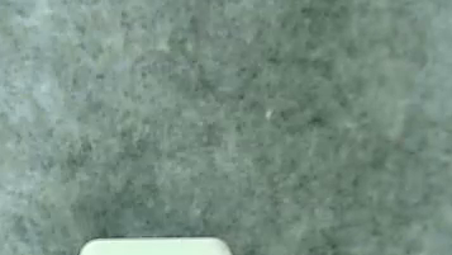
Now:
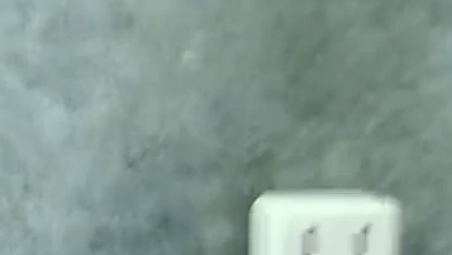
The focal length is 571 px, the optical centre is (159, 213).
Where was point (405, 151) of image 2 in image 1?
[317, 143]
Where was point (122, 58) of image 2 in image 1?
out of view
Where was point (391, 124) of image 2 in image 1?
[302, 109]
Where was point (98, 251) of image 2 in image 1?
out of view
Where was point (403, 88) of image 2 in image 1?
[318, 63]
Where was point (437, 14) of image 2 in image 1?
out of view
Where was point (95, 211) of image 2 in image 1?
out of view
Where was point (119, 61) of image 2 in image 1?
out of view
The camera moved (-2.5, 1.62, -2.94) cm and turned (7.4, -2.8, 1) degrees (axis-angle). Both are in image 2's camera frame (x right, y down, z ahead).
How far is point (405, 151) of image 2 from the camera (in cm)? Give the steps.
Same point in image 1: (317, 143)
Lens distortion: small
Without the rotation = (317, 143) rotated by (-7.4, 2.8, -1) degrees = (346, 214)
Disparity in y = 214 - 151 = 63 px
Pixels from centre = 214 - 213 = 1 px
Depth = (focal length * move down - pixels from centre * move ahead) / disparity = (571 * 1.62 - 1 * (-2.94)) / 63 = (925.02 - (-2.94)) / 63 = 927.96 / 63 = 14.7 cm
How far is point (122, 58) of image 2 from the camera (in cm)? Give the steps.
Same point in image 1: out of view, so can't triangulate
Depth by eye ≈ 14.5 cm
